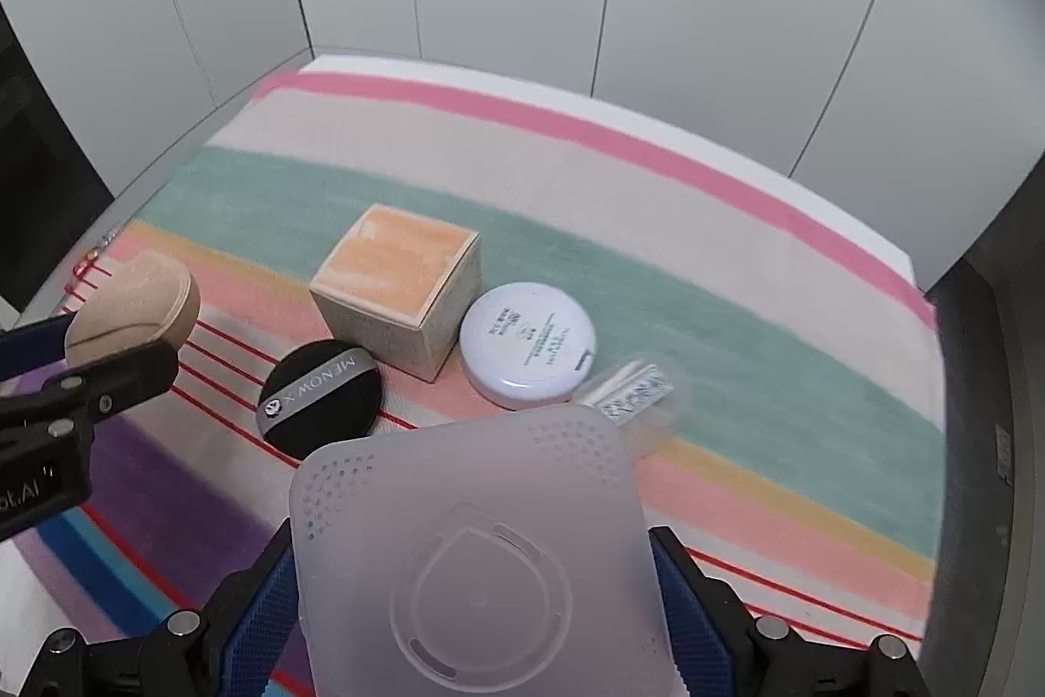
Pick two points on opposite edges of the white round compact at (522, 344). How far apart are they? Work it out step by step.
Real size ≈ 5.7 cm
Opposite edges: (460, 357), (595, 331)
Size in the image = √((595 − 460)² + (357 − 331)²) = 137 px
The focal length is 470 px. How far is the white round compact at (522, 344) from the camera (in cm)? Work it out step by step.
Distance = focal length × real size ÷ size in the image = 470 × 5.7 ÷ 137 = 19.6 cm
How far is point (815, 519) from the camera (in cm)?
17.1
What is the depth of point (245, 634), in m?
0.071
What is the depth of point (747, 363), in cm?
20.3
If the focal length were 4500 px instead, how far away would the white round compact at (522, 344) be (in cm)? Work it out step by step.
Distance = focal length × real size ÷ size in the image = 4500 × 5.7 ÷ 137 = 187.2 cm
